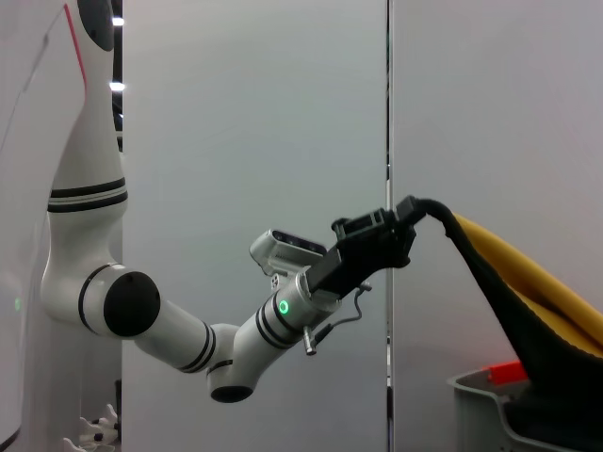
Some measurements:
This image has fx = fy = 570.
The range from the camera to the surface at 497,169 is 78.2cm.
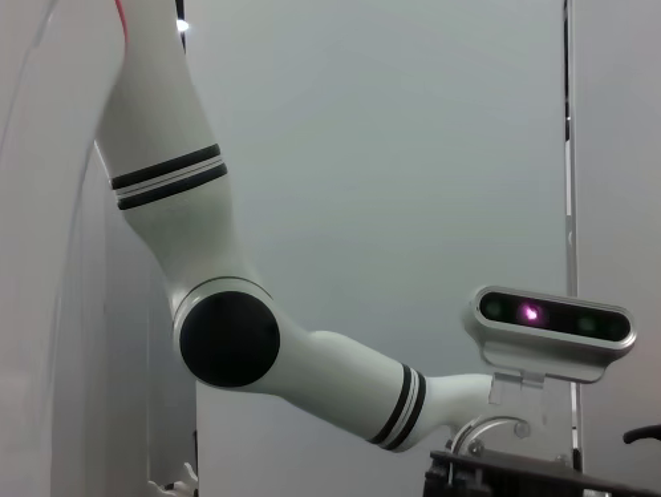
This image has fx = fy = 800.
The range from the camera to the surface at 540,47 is 75.7cm.
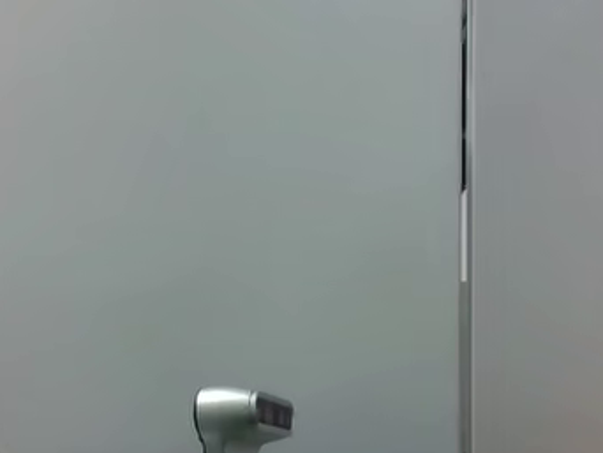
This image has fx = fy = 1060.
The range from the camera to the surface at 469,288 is 78.6cm.
